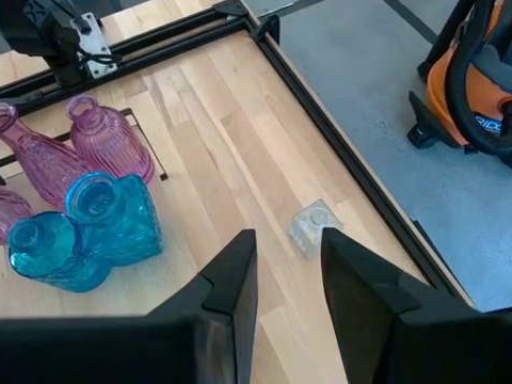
### Quick check: the blue vase at [49, 260] wider than 4 cm?
yes

### When you look at this photo, can you tell me which of the two, the small pink vase at [53, 165] or the blue vase at [49, 260], is positioned farther away from the camera that took it?
the small pink vase

